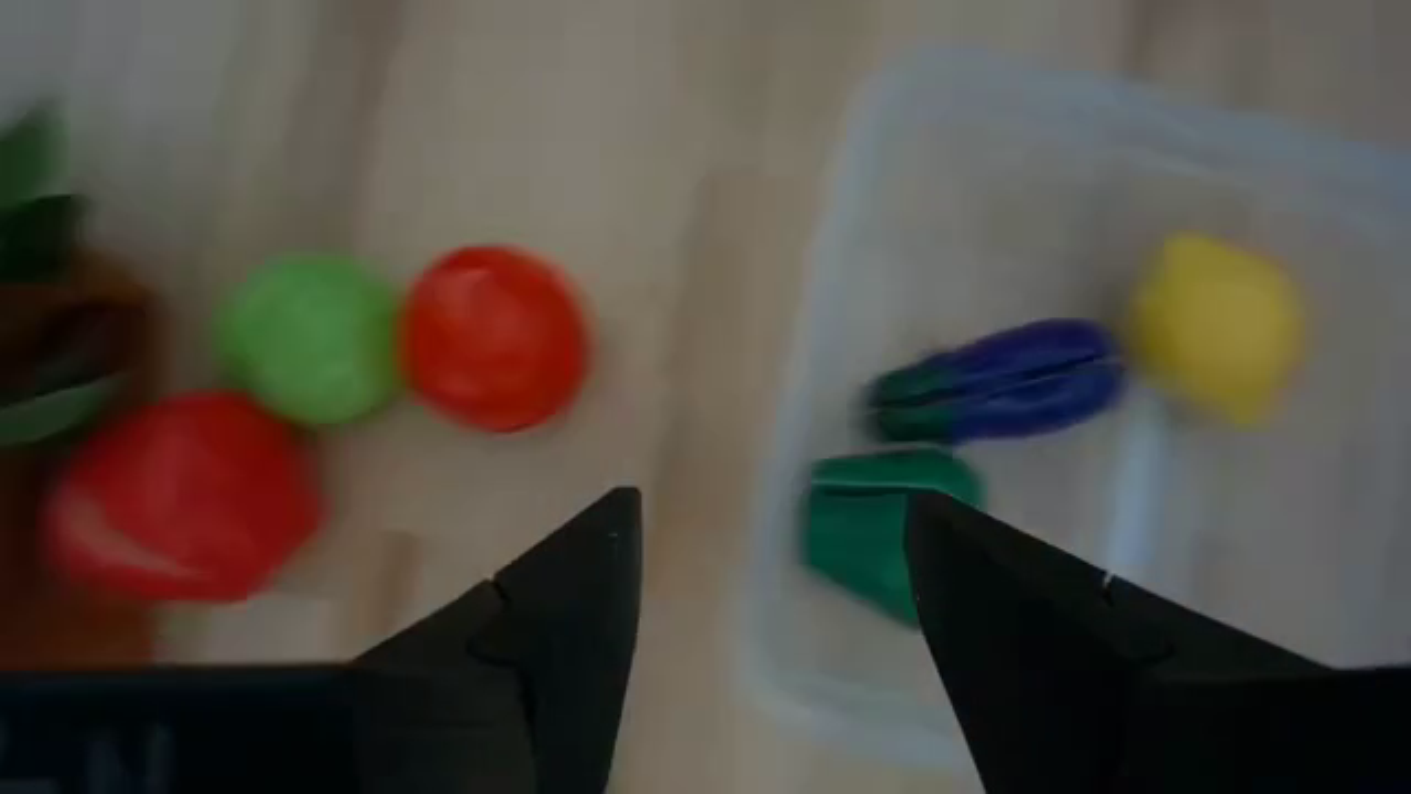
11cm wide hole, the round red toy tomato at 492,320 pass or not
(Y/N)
Y.
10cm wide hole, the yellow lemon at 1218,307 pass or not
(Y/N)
Y.
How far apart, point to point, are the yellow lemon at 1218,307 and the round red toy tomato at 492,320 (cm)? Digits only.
20.2
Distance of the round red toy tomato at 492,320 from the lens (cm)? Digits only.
19.3
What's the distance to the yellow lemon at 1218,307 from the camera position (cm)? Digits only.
20.0
